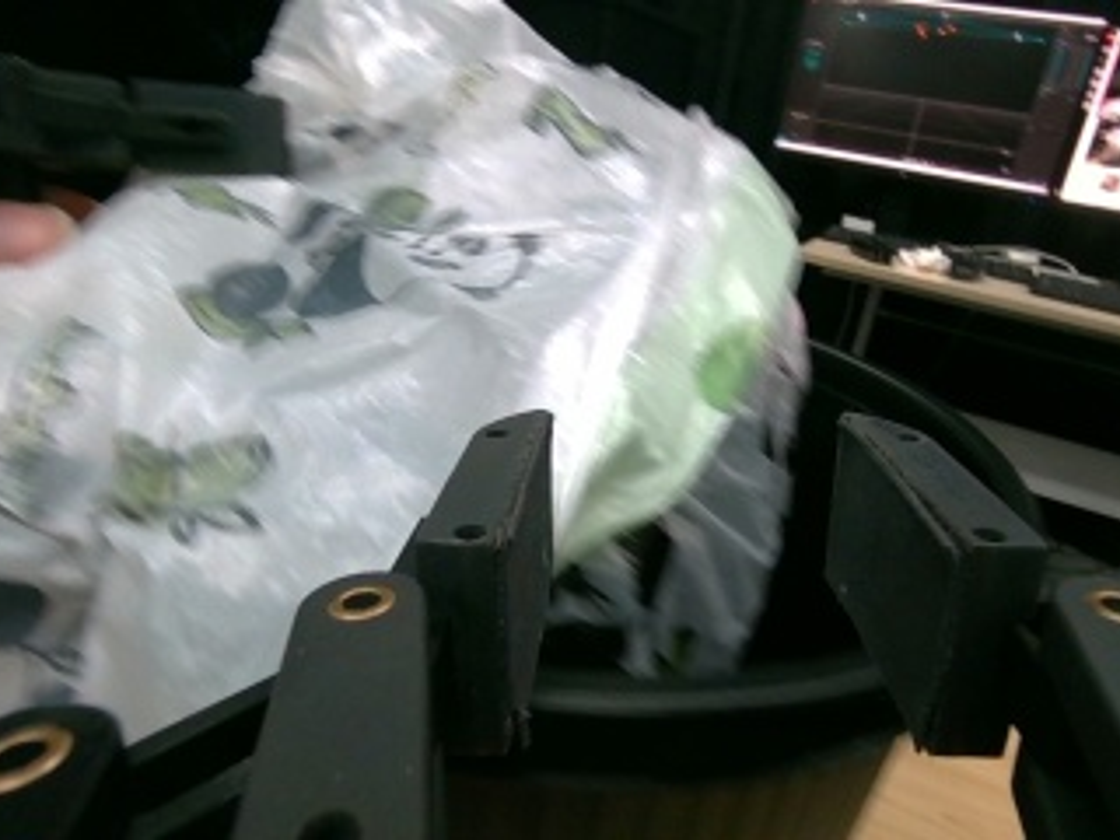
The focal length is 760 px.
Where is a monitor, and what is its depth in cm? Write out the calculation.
Position in the image: (936, 89)
Edges: (797, 62), (1080, 108)
Apparent span = √((1080 − 797)² + (108 − 62)²) = 287 px
Actual span ≈ 59.9 cm
Distance = focal length × actual span ÷ apparent span = 760 × 59.9 ÷ 287 = 158.6 cm
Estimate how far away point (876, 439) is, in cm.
9.5
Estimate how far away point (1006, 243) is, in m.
1.83
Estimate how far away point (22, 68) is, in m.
0.18
